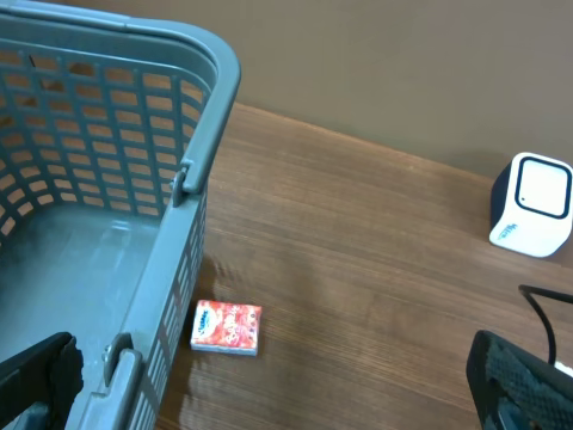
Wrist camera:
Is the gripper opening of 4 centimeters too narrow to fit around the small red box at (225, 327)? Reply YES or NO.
YES
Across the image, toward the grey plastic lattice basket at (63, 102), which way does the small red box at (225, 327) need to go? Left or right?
left
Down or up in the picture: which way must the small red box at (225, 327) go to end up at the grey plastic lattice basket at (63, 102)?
up
